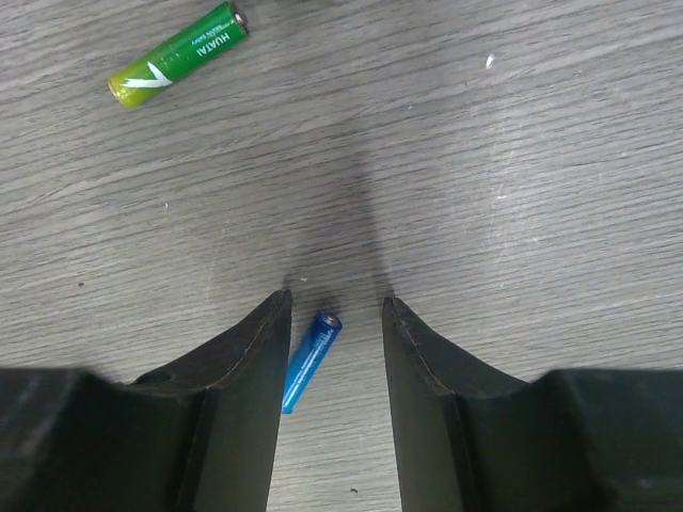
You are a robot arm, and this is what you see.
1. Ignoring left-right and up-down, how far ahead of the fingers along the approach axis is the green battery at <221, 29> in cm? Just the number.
3.9
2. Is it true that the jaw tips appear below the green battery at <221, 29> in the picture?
yes
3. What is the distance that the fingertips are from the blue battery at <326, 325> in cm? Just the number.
0.8
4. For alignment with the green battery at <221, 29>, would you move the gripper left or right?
left
